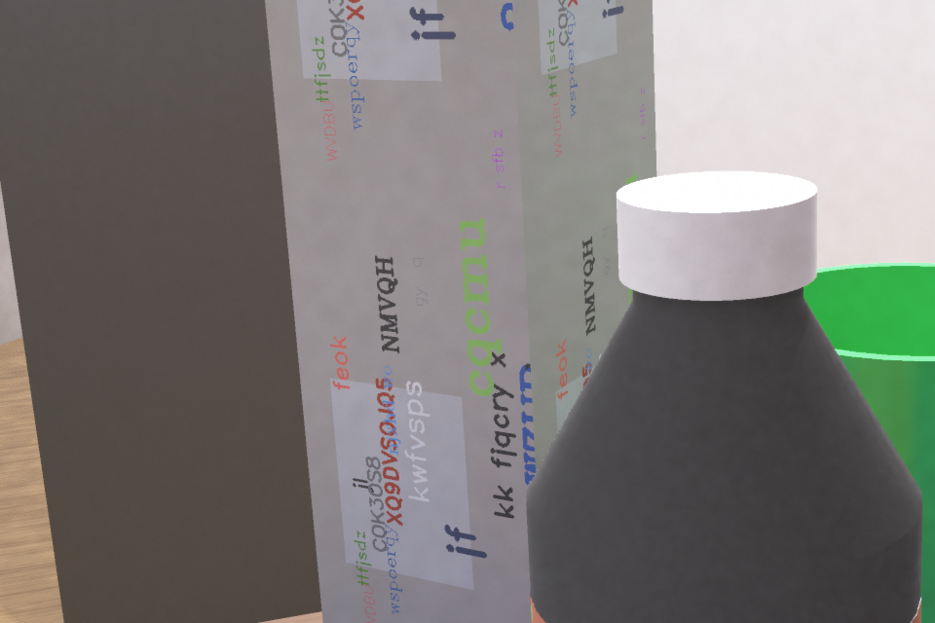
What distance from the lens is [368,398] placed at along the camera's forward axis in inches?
14.36

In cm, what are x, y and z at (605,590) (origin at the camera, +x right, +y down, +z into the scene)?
(2.0, 4.1, 22.5)

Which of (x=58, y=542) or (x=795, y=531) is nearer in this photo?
(x=795, y=531)

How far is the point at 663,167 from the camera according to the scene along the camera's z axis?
9.898ft

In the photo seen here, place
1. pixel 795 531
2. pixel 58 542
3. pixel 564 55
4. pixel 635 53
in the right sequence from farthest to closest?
pixel 58 542 > pixel 635 53 > pixel 564 55 > pixel 795 531

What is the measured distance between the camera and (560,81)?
1.108 feet

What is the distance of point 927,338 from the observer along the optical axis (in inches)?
14.59

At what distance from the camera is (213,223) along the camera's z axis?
1.92 metres

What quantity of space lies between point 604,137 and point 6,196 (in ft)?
5.24

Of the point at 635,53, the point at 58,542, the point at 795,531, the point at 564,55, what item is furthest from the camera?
the point at 58,542

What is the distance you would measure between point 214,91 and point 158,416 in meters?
0.42

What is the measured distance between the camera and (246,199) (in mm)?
1920

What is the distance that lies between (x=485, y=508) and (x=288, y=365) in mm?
1651

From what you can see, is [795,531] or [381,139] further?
[381,139]

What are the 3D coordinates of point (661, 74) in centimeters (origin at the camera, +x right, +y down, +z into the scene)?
(37.4, -45.7, 296.6)

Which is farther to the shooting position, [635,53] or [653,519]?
[635,53]

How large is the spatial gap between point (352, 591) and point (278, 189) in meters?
1.57

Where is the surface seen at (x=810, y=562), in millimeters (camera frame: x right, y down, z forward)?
(49, 35, 217)

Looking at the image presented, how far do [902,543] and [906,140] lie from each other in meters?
2.67

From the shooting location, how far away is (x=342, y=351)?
365mm

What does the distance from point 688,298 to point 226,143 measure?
1.72 metres

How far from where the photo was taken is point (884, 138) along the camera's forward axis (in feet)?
9.14

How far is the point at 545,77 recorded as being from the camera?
0.33m
